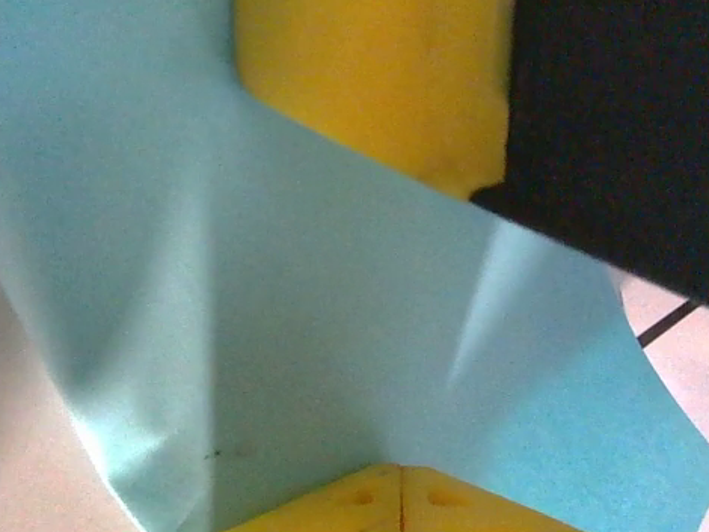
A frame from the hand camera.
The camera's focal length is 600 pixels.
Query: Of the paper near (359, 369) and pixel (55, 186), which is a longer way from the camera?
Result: The paper near (359, 369).
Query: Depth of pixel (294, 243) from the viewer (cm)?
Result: 8.2 centimeters.
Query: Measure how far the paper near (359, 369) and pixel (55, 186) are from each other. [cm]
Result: 4.7 centimeters.
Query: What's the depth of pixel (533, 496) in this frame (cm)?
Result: 11.7 centimeters.
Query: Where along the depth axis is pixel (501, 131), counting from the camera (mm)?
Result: 48 millimeters.
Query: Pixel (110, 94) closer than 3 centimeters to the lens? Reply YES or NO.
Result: NO.
